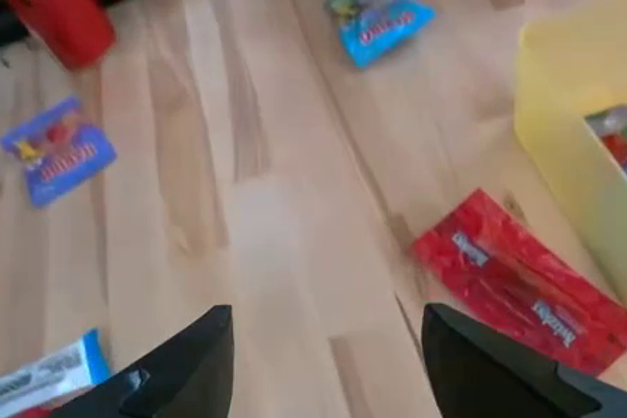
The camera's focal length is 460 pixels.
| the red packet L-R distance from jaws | 10.7 centimeters to the right |
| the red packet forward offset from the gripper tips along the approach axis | 12.2 centimeters |
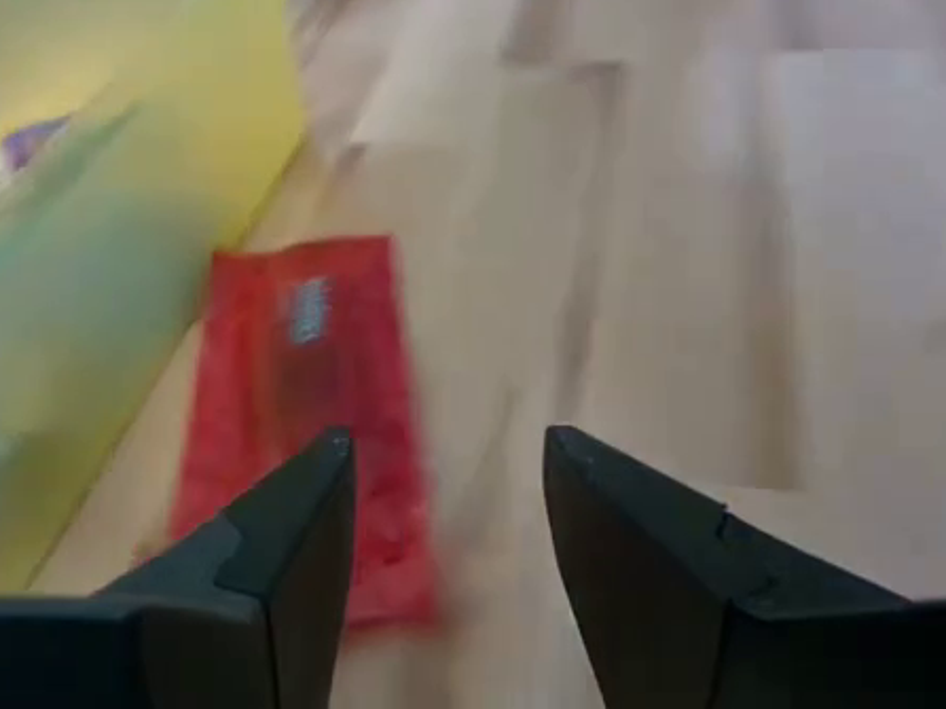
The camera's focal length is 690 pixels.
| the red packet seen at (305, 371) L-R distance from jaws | 3.0 centimeters to the left |
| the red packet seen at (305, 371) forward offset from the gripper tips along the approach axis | 5.4 centimeters |
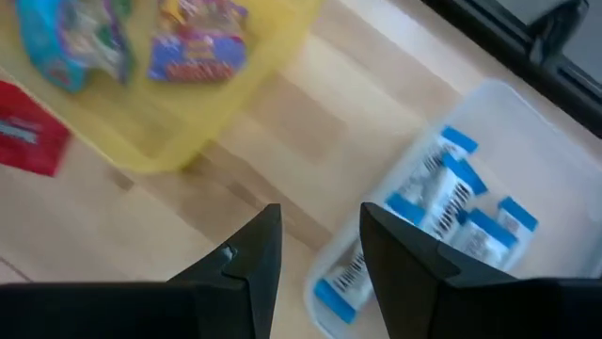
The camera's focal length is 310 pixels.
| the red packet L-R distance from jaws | 19.1 centimeters to the left |
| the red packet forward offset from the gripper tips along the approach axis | 10.4 centimeters |
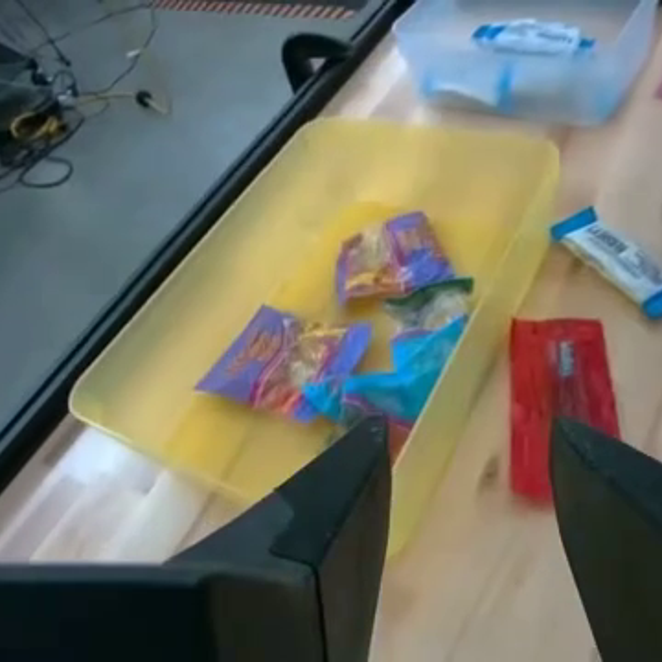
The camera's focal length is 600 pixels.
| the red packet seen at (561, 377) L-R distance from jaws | 6.6 centimeters to the right |
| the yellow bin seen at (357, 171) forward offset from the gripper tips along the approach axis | 35.2 centimeters |
